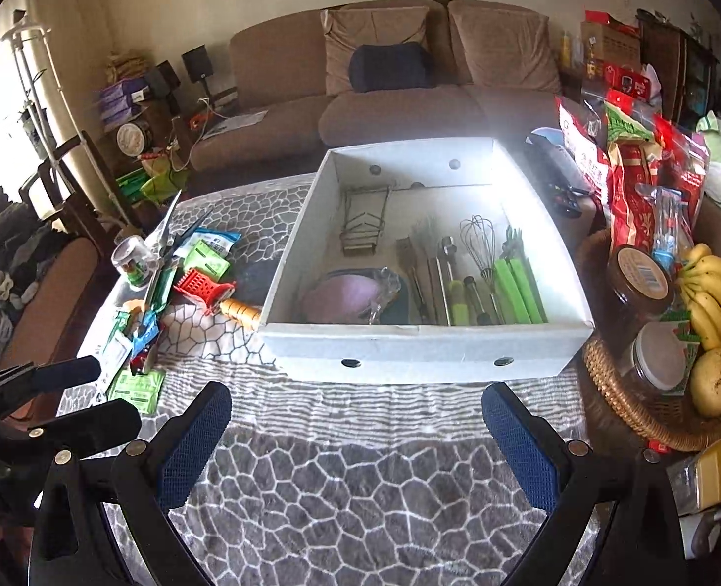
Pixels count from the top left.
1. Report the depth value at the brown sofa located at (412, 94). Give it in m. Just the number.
1.07
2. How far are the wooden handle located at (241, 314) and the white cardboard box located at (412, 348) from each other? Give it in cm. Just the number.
24
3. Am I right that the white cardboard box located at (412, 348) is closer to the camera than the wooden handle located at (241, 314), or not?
Yep
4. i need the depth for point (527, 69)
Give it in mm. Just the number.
1038
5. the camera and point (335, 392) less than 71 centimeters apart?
Yep
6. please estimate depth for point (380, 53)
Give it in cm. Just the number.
107
